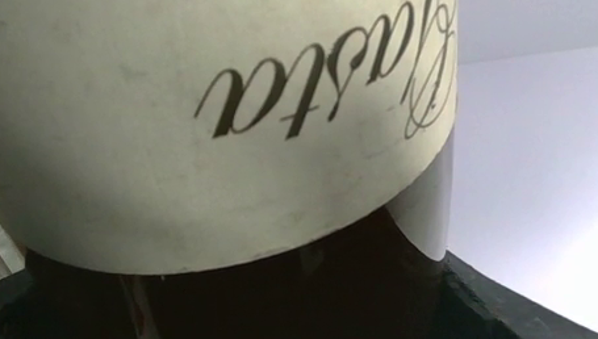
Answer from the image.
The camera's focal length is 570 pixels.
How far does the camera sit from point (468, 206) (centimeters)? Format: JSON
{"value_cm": 79.9}
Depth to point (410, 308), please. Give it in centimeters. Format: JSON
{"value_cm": 11.1}
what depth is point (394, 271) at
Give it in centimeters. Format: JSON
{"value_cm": 10.4}
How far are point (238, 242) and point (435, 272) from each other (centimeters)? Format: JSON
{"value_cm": 4.5}
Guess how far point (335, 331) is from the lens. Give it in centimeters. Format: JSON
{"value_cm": 10.4}
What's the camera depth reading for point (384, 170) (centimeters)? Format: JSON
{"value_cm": 9.2}
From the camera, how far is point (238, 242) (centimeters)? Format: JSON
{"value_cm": 8.8}
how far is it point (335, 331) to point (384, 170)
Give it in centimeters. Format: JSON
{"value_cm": 3.2}
